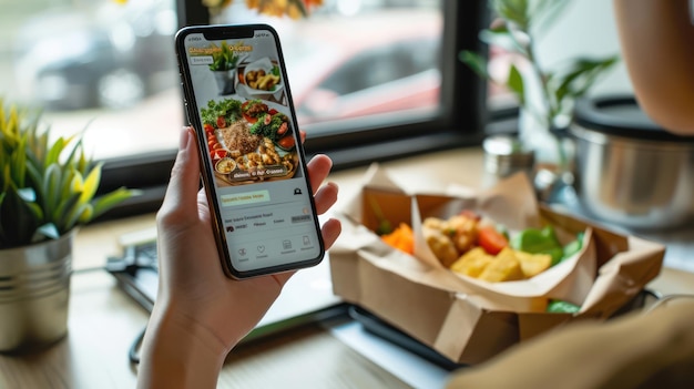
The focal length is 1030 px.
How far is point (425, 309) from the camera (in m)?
0.639
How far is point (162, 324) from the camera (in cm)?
56.9
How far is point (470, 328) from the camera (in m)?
0.618
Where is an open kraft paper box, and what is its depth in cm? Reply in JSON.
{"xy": [473, 300], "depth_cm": 62.1}
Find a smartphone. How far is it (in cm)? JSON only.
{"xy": [248, 149], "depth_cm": 62.0}
